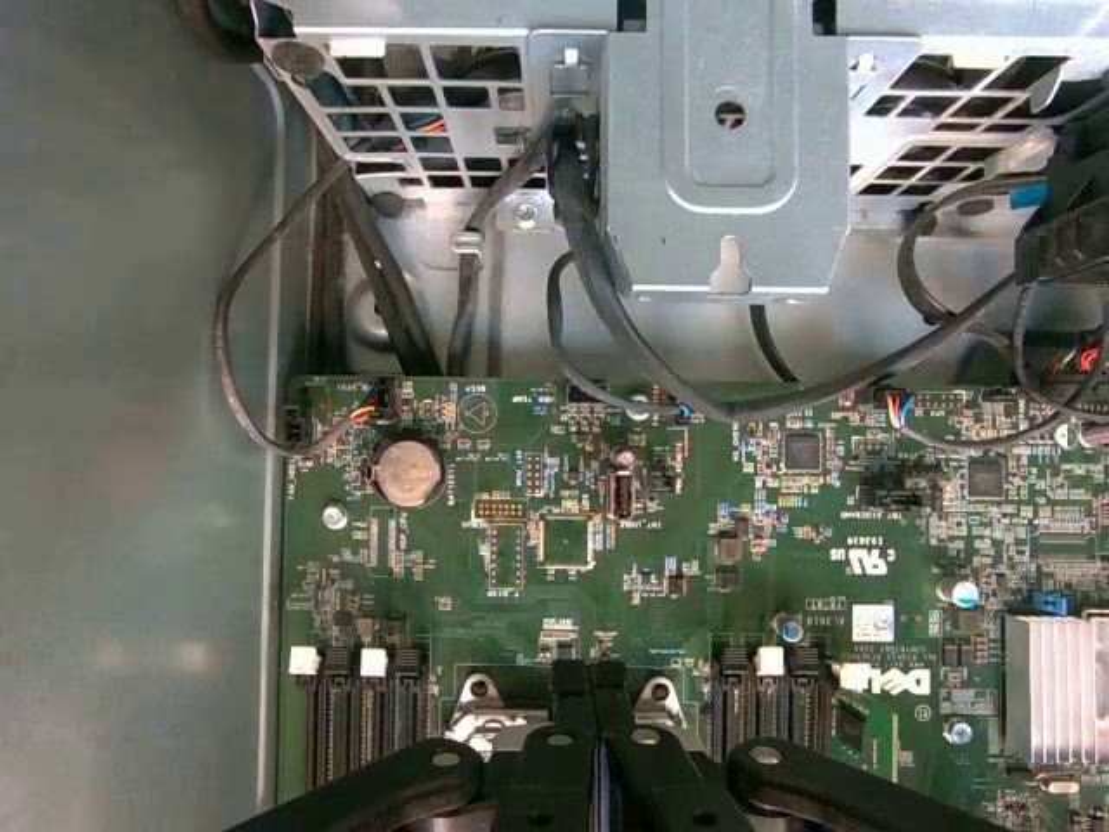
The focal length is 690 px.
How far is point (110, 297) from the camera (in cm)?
13.5
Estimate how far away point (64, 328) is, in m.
0.12
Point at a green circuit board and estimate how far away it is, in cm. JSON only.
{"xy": [583, 529], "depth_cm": 21.5}
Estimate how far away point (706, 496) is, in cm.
21.5
